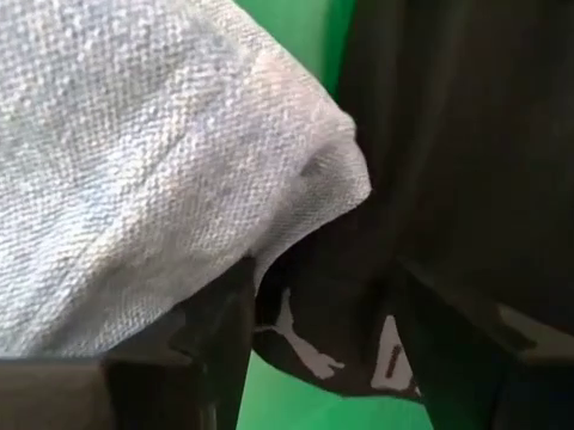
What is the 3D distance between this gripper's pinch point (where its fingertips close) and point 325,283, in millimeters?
10

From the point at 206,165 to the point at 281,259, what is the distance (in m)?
0.047

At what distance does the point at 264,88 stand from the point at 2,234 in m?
0.065

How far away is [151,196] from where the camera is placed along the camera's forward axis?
0.080 m

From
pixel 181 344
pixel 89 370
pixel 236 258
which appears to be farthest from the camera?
pixel 236 258

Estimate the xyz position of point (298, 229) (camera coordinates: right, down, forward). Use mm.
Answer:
(3, 4, 105)

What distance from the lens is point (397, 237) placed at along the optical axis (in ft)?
0.387

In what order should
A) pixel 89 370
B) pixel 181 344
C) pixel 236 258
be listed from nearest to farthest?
pixel 89 370 < pixel 181 344 < pixel 236 258

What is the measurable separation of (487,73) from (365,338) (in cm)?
8.7

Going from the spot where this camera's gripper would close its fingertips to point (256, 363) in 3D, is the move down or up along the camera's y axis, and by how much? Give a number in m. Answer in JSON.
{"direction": "down", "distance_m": 0.031}

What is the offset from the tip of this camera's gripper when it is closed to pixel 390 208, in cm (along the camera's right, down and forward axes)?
(2.2, -2.1, 0.5)

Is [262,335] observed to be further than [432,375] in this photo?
Yes

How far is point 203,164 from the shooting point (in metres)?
0.082

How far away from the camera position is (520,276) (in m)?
0.132

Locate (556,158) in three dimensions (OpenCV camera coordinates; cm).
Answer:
(8.1, -1.7, 11.8)

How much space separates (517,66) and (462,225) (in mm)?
48

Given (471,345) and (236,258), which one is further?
(236,258)

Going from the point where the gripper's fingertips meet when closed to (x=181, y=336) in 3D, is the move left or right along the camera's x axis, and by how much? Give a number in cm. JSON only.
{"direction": "left", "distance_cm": 2.5}

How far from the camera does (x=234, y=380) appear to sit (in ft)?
0.263

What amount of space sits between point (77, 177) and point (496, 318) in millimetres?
87

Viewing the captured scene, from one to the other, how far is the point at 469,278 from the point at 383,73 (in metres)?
0.074

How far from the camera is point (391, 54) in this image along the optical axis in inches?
3.93

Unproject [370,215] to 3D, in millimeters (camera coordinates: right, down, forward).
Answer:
(24, 0, 115)

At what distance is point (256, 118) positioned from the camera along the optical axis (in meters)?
0.082

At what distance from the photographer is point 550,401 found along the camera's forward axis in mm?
51

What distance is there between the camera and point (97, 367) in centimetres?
3.5

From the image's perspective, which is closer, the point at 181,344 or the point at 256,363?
the point at 181,344
